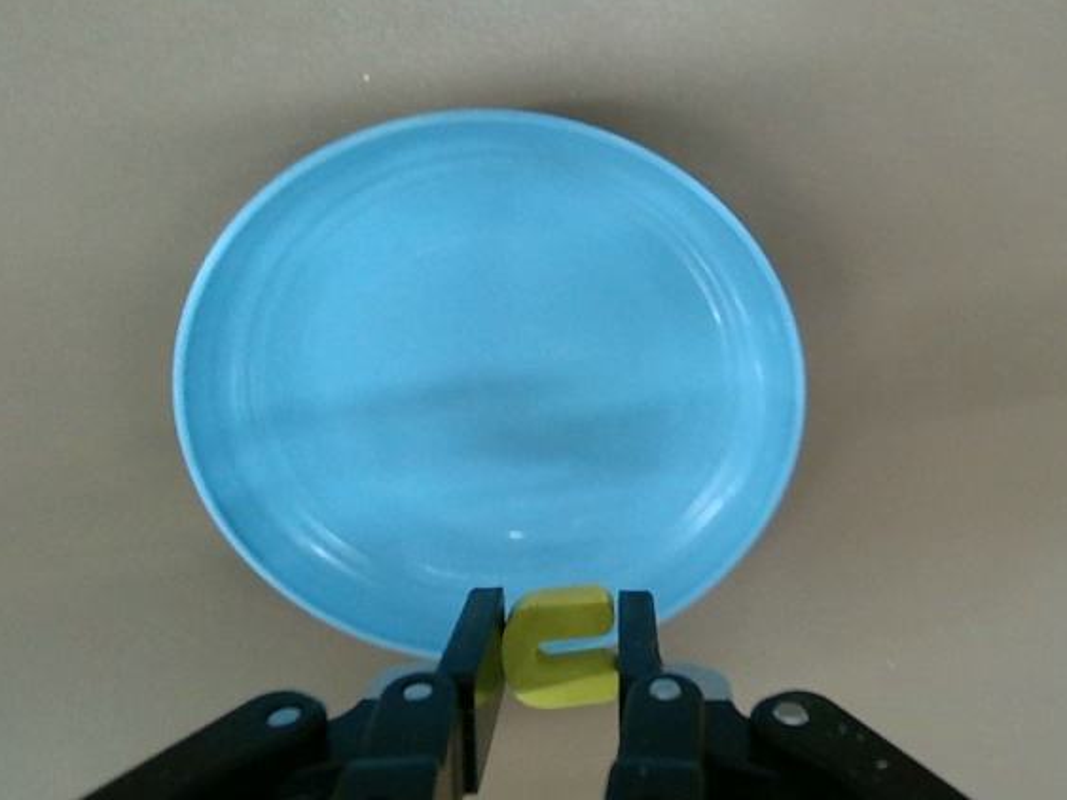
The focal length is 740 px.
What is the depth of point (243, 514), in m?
0.240
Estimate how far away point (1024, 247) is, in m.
0.252
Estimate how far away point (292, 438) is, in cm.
24.3
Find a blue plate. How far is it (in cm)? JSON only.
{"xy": [491, 353], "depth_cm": 24.4}
